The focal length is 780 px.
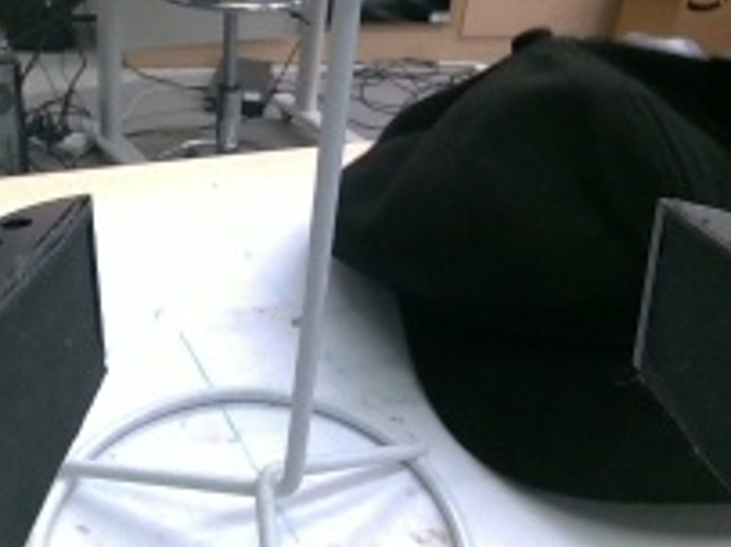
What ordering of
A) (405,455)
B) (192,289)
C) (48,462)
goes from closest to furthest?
(48,462), (405,455), (192,289)

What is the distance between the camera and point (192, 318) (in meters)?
0.379

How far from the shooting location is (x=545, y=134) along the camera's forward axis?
1.076 feet

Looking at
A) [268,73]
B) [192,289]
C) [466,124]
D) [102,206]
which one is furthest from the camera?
[268,73]

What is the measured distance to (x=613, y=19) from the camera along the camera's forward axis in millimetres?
3251

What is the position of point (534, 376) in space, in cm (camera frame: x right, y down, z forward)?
(7.1, 4.3, 34.4)

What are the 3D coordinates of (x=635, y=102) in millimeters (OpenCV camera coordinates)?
(108, -69, 319)

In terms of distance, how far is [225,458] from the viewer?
299 millimetres

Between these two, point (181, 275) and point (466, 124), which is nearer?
point (466, 124)

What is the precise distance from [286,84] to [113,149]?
32.58 inches

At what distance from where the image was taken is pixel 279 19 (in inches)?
106.34

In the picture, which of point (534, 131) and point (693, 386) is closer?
point (693, 386)

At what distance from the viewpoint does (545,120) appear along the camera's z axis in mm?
328

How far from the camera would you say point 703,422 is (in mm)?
94

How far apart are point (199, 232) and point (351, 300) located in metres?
0.106

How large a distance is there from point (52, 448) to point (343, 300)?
12.76 inches

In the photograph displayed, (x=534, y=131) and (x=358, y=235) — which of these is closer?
(x=534, y=131)

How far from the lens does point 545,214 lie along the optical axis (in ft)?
1.064

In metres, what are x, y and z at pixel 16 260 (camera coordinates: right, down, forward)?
(-0.036, -0.001, 0.077)

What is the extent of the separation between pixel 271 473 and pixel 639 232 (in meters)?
0.170

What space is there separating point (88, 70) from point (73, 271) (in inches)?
106.30

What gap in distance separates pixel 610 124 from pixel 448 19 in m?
2.873

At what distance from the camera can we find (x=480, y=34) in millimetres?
3087
